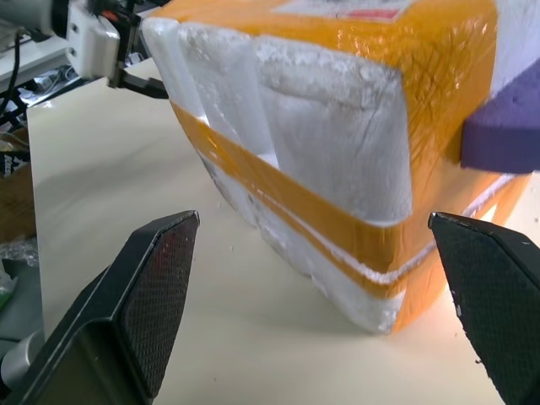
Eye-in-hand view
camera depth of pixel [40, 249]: 404 mm
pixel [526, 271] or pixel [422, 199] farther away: pixel [422, 199]
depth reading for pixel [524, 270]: 65 mm
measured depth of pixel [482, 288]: 77 mm
